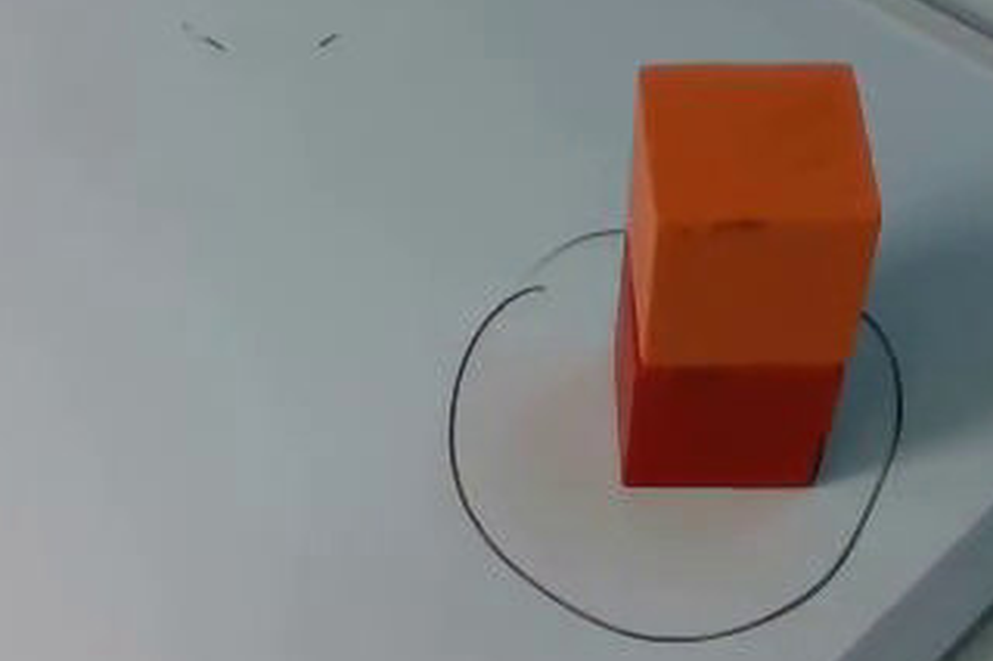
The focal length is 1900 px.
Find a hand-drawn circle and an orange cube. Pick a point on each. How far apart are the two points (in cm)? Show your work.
Hand-drawn circle: pixel (764, 612), depth ≈ 46.5 cm
Orange cube: pixel (752, 162), depth ≈ 42.1 cm
Gap in the image plane ≈ 10.5 cm
Depth gap = 46.5 - 42.1 = 4.4 cm
Distance = √(gap in the image plane² + depth gap²) = √(10.5² + 4.4²) = 11.4 cm
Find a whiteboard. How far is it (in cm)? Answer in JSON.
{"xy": [88, 69], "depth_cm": 59.3}
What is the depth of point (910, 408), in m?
0.508
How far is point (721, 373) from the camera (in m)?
0.451
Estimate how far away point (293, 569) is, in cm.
47.3
